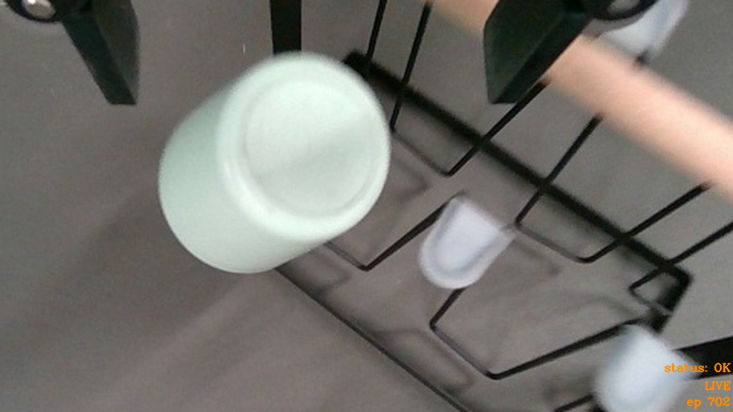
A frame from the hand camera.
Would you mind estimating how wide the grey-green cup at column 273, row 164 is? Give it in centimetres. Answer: Probably around 5.4 cm.
